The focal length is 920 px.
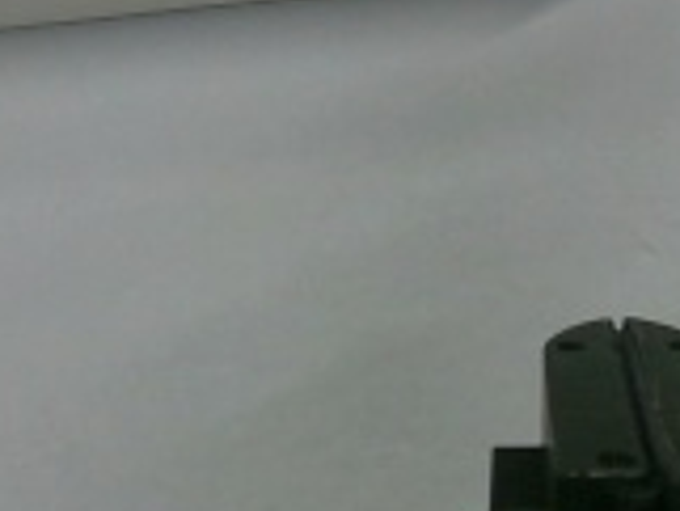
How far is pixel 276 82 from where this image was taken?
18.5 centimetres

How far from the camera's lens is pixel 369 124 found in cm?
17.5

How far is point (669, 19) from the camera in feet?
0.544

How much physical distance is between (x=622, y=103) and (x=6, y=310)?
4.64 inches

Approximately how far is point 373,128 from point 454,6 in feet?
0.097

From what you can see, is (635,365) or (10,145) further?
(10,145)

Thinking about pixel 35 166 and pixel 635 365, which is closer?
pixel 635 365

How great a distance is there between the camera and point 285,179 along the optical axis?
0.176 metres

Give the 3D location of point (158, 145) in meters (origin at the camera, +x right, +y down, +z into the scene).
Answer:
(-0.033, -0.020, 0.187)

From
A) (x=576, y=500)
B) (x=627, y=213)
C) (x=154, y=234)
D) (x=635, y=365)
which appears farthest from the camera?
(x=154, y=234)

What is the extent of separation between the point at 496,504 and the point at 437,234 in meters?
0.083

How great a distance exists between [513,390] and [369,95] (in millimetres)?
64

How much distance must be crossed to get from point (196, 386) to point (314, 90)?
59 mm

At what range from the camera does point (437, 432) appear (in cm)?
14.9

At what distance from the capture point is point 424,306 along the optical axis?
158mm

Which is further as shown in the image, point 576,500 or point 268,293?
point 268,293

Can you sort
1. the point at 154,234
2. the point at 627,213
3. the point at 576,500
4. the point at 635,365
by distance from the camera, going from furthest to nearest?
the point at 154,234
the point at 627,213
the point at 635,365
the point at 576,500

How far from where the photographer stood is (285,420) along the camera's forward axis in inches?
6.22

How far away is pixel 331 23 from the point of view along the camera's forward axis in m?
0.187

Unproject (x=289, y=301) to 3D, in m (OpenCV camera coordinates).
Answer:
(-0.008, 0.008, 0.166)

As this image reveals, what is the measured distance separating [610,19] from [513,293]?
0.057 metres

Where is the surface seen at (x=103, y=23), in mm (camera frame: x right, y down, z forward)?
(-45, -46, 202)

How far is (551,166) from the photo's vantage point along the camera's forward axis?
16.2 cm
